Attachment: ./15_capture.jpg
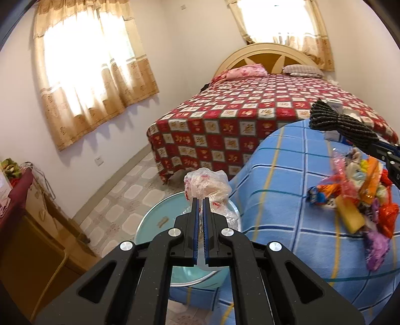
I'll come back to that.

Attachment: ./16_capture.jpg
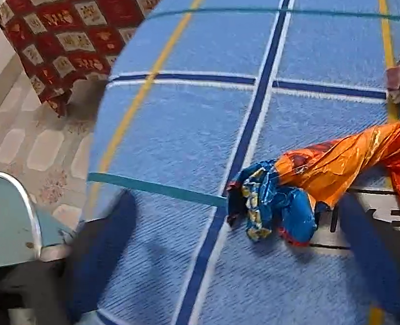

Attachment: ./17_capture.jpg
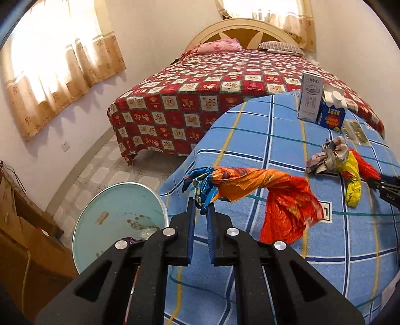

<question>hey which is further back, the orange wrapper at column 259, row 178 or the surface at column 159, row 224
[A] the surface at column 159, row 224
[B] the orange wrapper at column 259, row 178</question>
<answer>A</answer>
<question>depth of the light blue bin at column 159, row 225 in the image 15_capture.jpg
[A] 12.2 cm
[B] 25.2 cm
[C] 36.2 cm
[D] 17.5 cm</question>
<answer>C</answer>
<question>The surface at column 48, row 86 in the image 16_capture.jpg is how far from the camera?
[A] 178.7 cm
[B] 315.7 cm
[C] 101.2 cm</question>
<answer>C</answer>
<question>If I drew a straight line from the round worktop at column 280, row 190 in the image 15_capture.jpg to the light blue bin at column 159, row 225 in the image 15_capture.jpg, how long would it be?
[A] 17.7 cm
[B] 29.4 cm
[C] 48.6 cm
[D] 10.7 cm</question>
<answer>B</answer>
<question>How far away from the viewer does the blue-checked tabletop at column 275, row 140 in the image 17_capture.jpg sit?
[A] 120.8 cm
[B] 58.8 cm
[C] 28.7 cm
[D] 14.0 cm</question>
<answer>C</answer>
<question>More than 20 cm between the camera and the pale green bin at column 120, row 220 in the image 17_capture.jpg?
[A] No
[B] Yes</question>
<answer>B</answer>
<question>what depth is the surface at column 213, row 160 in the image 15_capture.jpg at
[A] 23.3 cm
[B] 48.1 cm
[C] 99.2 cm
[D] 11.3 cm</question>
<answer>C</answer>
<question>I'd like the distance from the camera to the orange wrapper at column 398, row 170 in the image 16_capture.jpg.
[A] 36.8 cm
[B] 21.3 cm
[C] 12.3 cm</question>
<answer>C</answer>
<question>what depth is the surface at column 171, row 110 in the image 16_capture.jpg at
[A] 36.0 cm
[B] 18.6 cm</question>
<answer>B</answer>
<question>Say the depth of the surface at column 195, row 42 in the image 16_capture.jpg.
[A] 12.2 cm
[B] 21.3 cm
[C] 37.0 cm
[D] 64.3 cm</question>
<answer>B</answer>
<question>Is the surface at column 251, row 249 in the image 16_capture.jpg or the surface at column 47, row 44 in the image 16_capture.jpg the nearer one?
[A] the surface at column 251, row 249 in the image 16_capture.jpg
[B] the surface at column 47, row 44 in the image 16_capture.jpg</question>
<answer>A</answer>
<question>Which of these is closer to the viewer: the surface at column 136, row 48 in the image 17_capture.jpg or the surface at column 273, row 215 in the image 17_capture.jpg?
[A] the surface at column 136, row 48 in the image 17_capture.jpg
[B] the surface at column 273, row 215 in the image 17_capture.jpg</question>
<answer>B</answer>
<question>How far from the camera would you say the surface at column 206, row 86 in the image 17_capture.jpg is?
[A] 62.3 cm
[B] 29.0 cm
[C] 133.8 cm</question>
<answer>A</answer>
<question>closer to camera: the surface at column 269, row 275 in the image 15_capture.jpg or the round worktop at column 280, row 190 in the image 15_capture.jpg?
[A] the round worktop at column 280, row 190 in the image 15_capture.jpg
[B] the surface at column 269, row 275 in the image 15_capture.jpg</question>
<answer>B</answer>
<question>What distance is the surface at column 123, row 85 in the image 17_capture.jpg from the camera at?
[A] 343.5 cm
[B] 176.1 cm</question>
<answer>B</answer>
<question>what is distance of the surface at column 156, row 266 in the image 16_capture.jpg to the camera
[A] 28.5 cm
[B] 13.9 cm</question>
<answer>B</answer>
